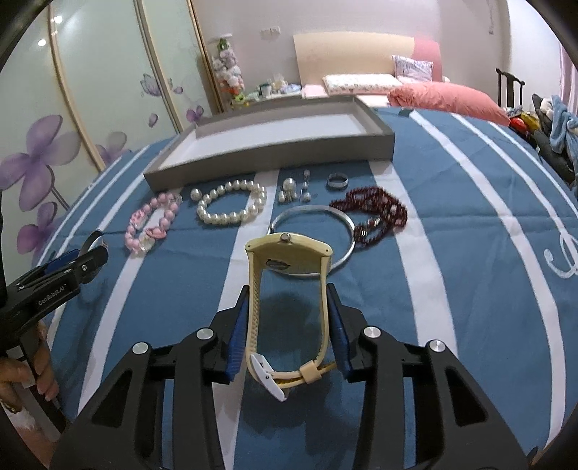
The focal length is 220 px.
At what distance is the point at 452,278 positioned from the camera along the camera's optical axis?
126 mm

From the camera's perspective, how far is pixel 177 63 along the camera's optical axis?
47.87 inches

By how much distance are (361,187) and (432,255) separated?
0.094 meters

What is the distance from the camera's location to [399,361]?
0.190ft

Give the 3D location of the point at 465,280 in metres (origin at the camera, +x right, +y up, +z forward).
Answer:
(0.128, -0.033, 0.121)

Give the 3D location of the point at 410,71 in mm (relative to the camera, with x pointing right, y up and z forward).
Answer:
(1125, 1507, 1414)

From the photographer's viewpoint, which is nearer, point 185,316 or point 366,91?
point 185,316

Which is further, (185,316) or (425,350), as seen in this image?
(185,316)

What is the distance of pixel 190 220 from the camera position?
0.217 m

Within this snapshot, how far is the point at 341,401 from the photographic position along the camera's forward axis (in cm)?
9.3

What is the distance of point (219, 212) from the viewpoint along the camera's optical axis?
0.217 metres

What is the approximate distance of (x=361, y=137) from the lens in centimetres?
21.5

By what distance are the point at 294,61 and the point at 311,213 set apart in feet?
7.201

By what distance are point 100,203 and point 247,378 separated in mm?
430

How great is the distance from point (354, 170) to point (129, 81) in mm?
1459

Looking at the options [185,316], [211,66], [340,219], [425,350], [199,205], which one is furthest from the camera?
[211,66]

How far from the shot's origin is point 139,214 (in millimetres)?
232

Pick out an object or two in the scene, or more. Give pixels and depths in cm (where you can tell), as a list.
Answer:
- silver bangle (348, 222)
- pearl bracelet (224, 218)
- cream-strapped watch (289, 249): 12.0 cm
- small ring (337, 180)
- grey tray (271, 152): 23.4 cm
